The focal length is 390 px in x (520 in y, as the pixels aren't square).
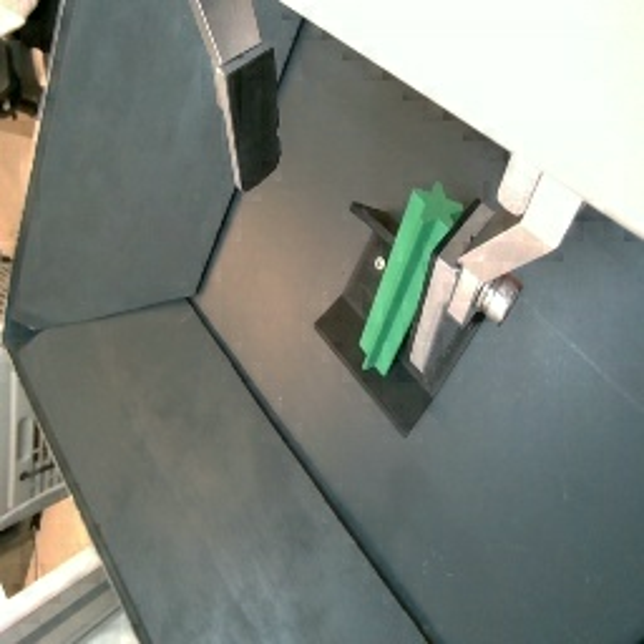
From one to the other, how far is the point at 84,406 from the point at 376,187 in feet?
1.294

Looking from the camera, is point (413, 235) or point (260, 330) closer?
point (413, 235)

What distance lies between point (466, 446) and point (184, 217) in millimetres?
368

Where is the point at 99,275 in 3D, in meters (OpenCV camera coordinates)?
(-0.274, -0.044, 0.497)

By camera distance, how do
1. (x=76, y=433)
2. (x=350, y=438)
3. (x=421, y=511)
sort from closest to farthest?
(x=421, y=511), (x=350, y=438), (x=76, y=433)

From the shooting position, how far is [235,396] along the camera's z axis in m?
0.477

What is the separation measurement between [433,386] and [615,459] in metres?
0.142

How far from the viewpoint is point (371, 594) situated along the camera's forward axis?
0.398 m

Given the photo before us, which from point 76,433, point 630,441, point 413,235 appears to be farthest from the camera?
point 76,433

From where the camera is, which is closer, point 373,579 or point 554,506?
point 554,506

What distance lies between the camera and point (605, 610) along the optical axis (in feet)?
1.026

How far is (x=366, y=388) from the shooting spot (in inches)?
14.56

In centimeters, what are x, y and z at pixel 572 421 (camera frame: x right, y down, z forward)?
(20.9, 6.1, 31.5)

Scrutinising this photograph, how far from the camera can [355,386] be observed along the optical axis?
41.4cm

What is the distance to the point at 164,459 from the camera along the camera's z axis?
450 millimetres

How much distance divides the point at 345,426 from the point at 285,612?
0.500ft

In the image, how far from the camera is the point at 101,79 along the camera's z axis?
41.2 centimetres

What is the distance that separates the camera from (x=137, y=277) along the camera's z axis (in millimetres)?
502

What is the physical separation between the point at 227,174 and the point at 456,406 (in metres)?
0.316

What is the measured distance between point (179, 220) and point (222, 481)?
239 mm

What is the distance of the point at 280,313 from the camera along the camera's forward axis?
457 millimetres

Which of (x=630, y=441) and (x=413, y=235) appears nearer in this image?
(x=413, y=235)

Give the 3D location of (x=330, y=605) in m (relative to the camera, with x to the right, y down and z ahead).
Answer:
(0.016, 0.215, 0.395)
